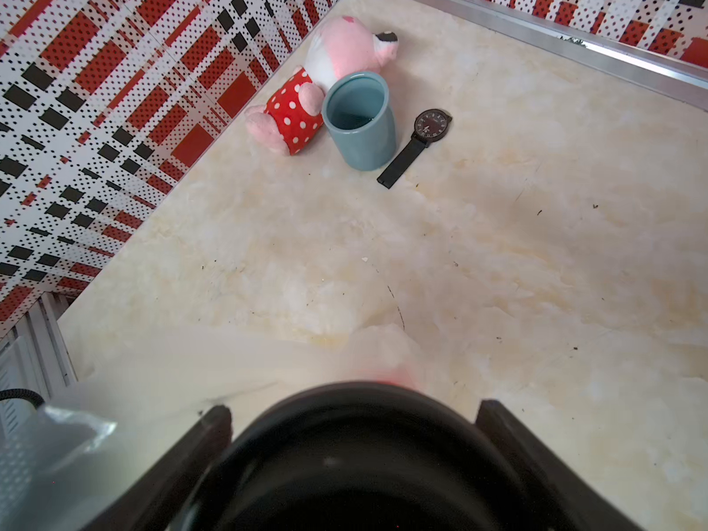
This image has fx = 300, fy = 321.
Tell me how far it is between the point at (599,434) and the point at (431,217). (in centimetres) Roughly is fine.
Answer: Approx. 23 centimetres
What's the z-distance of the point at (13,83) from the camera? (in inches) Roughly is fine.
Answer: Approx. 13 inches
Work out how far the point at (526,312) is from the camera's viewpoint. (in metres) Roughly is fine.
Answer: Approx. 0.28 metres
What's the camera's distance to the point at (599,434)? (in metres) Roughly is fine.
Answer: Approx. 0.24 metres
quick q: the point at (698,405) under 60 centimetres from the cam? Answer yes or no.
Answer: Yes
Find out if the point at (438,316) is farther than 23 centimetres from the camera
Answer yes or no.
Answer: Yes
